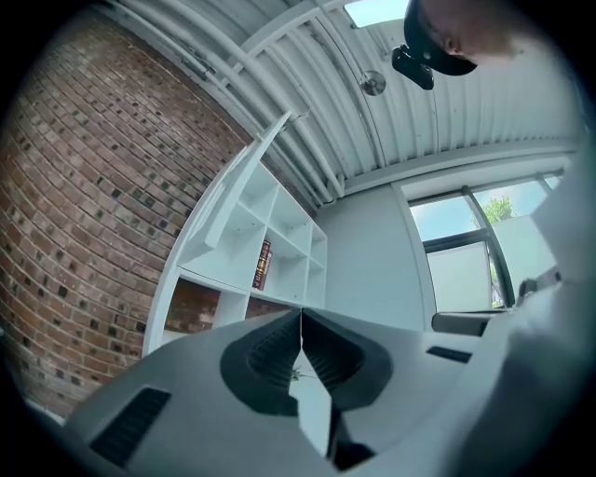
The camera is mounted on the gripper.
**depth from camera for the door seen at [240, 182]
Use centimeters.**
approximately 21.9 cm

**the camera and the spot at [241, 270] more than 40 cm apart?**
yes

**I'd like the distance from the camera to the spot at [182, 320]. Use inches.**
approximately 19.0 in

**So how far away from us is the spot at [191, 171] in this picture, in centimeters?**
approximately 66.1 cm

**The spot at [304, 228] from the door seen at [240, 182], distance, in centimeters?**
approximately 89.6 cm

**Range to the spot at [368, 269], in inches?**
approximately 49.0 in

